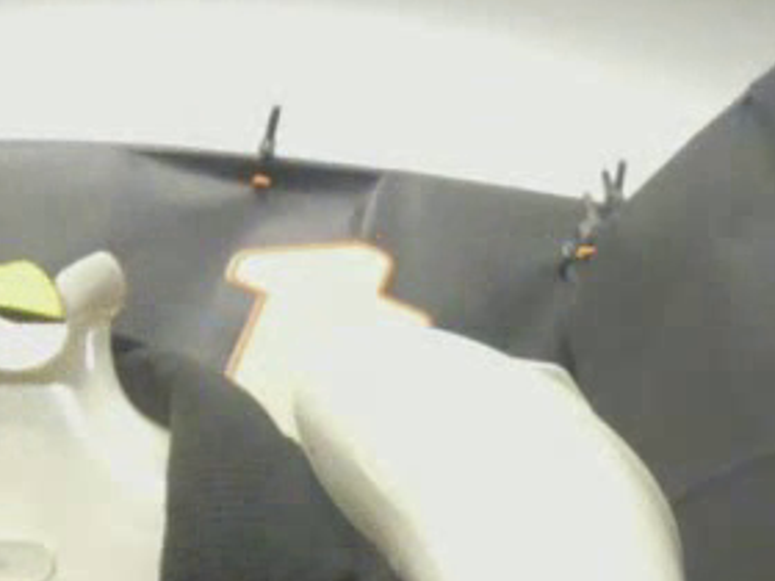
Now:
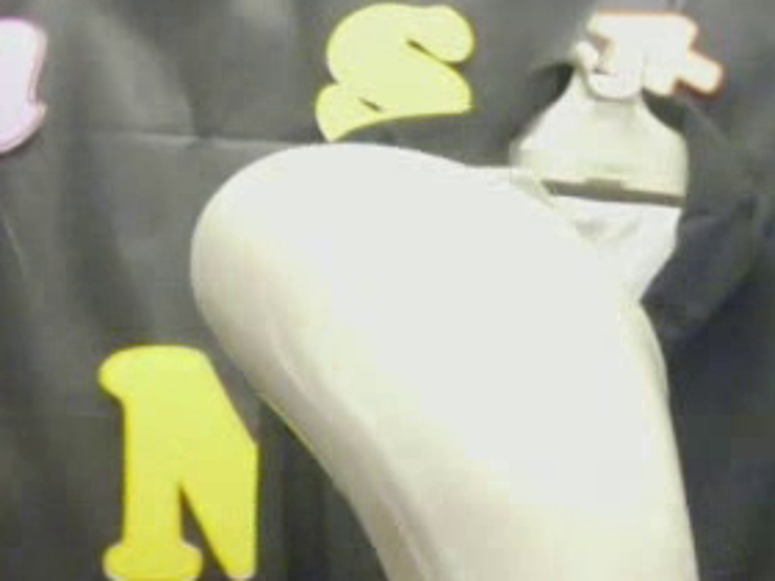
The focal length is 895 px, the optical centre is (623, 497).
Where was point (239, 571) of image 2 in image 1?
out of view
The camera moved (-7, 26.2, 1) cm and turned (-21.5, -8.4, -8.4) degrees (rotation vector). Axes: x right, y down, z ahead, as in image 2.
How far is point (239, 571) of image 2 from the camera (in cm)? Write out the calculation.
In image 1: out of view, so can't triangulate
Depth ≈ 68.9 cm
